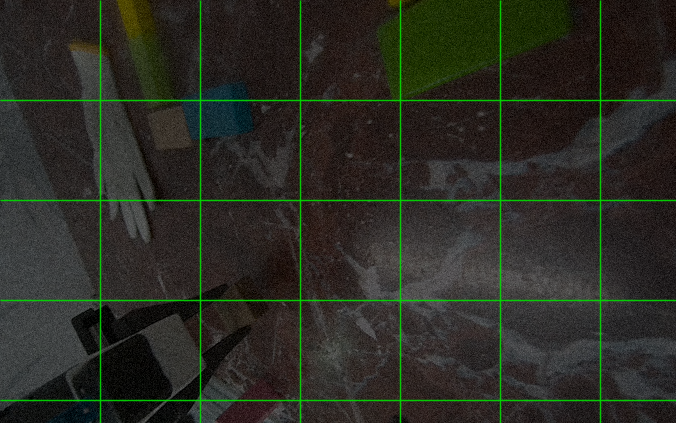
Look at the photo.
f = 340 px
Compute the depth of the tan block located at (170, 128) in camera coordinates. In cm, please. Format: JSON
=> {"answer_cm": 26.6}
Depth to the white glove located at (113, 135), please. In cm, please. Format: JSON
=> {"answer_cm": 34.7}
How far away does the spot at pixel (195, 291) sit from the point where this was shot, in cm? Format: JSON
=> {"answer_cm": 36.9}
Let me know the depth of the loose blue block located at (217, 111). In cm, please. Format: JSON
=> {"answer_cm": 22.6}
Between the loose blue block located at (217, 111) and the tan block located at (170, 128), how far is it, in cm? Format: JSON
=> {"answer_cm": 6.8}
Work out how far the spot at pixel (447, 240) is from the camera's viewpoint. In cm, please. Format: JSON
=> {"answer_cm": 17.9}
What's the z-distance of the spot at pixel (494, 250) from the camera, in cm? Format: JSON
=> {"answer_cm": 16.8}
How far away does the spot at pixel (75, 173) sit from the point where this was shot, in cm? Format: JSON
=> {"answer_cm": 49.5}
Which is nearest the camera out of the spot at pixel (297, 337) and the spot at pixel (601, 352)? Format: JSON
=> {"answer": "spot at pixel (601, 352)"}
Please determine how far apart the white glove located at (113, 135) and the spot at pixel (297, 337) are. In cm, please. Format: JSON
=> {"answer_cm": 28.3}
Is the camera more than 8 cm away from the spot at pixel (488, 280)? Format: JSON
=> {"answer": true}
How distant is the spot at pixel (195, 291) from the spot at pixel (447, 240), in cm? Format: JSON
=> {"answer_cm": 29.8}
